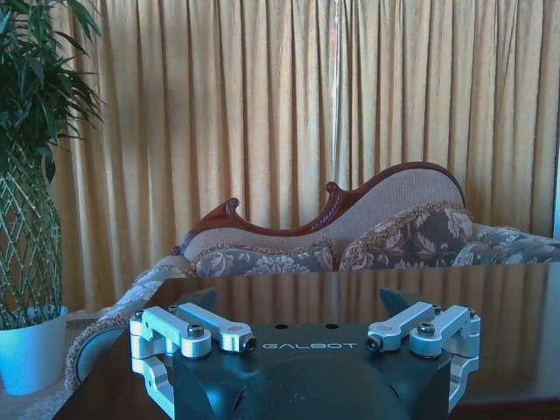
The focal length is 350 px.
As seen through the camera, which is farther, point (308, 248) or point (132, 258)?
point (132, 258)

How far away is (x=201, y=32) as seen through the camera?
2.282 metres

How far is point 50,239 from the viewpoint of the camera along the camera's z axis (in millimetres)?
1715

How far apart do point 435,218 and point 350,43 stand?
56.03 inches

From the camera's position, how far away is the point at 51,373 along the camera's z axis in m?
1.722

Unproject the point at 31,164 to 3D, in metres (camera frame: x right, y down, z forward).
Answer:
(-1.208, -0.245, 1.653)

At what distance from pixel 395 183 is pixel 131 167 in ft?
5.623

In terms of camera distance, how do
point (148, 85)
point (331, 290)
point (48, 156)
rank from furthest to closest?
point (148, 85), point (48, 156), point (331, 290)

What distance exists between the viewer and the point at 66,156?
227.0cm

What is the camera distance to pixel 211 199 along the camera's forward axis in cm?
241.7

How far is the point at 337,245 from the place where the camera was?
1.837 m

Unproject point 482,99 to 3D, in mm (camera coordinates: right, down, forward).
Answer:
(1516, -868, 2567)

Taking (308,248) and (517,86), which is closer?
(308,248)

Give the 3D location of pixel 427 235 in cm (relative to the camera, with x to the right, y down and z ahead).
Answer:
(73.6, 10.6, 172.5)

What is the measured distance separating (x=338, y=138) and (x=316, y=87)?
386 mm

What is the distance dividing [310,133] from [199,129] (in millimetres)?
761

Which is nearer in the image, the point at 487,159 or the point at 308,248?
the point at 308,248

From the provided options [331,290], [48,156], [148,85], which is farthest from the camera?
[148,85]

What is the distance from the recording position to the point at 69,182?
2291 mm

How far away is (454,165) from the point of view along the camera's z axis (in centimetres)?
257.5

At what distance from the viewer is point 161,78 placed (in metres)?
2.287

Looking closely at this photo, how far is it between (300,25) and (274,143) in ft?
2.685

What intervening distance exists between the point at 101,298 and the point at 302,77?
2.092 metres
